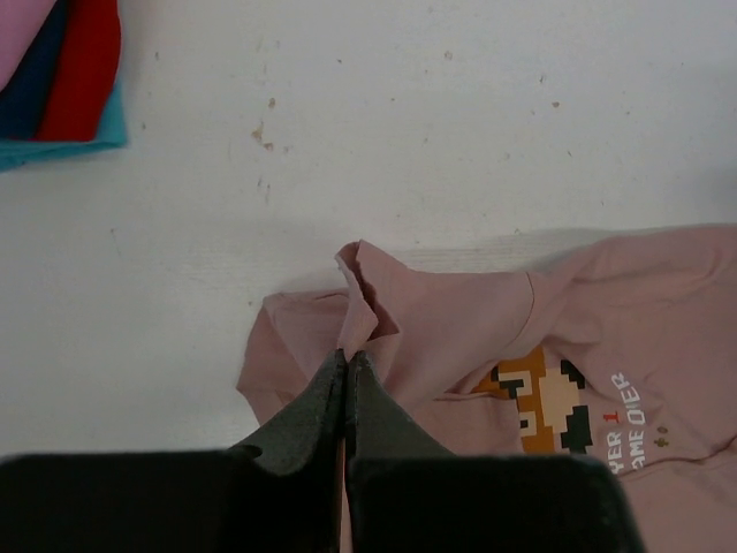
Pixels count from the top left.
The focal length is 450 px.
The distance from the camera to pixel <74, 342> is 34.9 centimetres.
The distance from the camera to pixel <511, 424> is 37.1 centimetres.
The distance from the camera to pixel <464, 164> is 39.6 centimetres.
